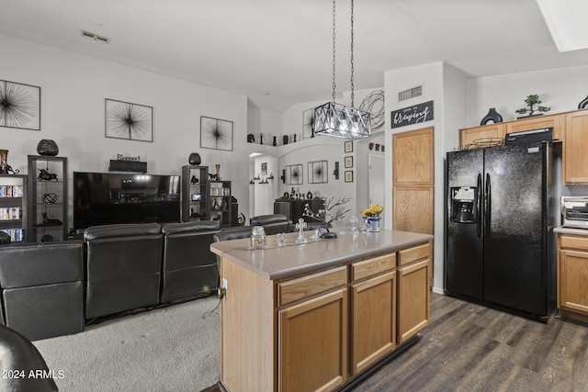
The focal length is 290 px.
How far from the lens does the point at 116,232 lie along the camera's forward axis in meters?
2.74

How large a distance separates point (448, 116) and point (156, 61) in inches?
189

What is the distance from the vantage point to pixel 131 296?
2.89 m

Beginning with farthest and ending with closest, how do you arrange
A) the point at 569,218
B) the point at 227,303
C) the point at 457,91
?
the point at 457,91 > the point at 569,218 > the point at 227,303

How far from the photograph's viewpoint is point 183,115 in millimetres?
6320

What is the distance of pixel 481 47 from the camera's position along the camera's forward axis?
3424 millimetres

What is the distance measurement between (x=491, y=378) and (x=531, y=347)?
74 cm

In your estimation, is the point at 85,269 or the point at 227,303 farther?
the point at 85,269

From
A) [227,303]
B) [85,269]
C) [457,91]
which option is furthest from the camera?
[457,91]

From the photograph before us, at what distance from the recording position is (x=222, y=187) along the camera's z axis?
6.66 m

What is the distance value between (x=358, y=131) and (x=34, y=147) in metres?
5.27

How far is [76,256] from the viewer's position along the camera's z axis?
2.54 metres

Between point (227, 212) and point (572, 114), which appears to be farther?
point (227, 212)

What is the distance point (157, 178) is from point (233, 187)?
188 centimetres

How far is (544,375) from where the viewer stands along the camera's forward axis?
82.2 inches

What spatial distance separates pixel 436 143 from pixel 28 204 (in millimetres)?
6027

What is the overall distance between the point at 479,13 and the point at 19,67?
21.3 feet

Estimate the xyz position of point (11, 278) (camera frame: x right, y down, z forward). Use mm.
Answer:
(-2290, 670, 2326)

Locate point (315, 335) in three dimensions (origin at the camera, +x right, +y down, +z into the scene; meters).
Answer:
(0.12, 0.81, 1.66)

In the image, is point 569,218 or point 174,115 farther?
point 174,115

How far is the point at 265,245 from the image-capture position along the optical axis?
2.08m

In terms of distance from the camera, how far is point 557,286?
3057 mm

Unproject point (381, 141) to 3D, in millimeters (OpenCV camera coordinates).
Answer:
(2091, -1292, 6840)
